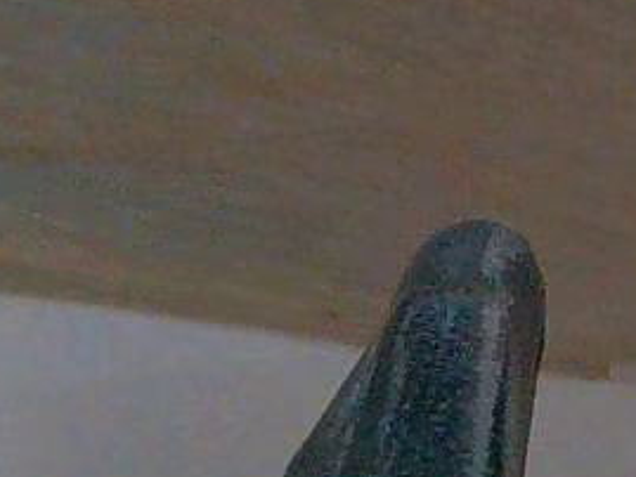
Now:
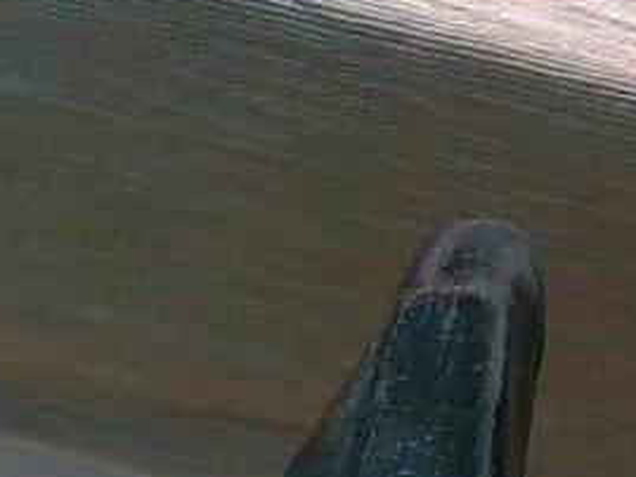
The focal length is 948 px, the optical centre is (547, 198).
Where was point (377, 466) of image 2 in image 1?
on the gripper
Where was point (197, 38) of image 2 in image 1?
out of view
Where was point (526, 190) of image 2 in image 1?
out of view
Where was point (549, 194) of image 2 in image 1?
out of view
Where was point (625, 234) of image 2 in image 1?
out of view
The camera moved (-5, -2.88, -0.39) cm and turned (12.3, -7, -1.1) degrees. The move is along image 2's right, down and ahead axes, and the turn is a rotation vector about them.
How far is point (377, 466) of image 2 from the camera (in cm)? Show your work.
In image 1: it moves with the camera, so can't triangulate
Depth ≈ 6.0 cm
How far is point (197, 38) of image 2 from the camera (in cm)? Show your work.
In image 1: out of view, so can't triangulate
Depth ≈ 18.4 cm
